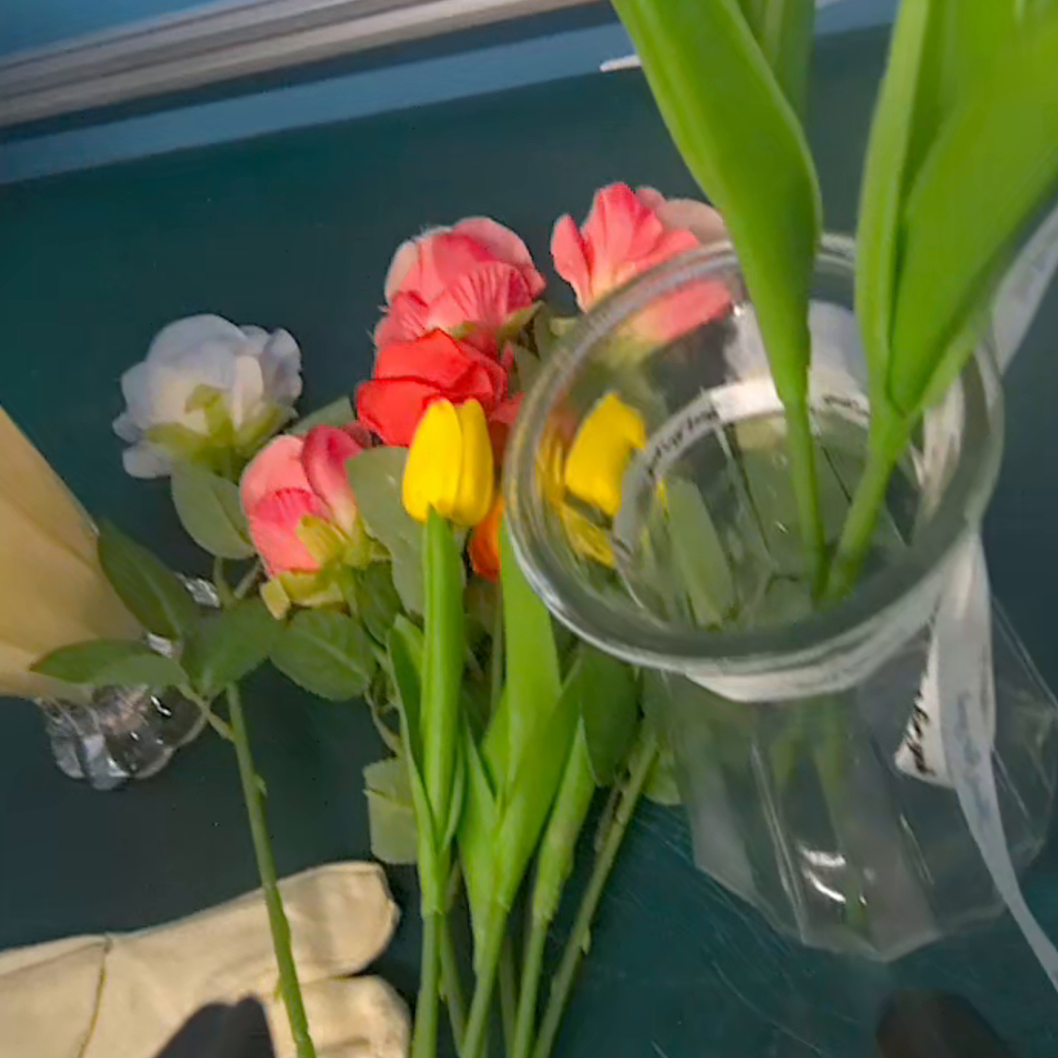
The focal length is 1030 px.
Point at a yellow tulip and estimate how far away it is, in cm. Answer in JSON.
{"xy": [443, 485], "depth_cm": 38.4}
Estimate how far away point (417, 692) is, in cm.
38.1
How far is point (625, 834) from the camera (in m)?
0.354
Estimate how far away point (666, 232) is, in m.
0.441
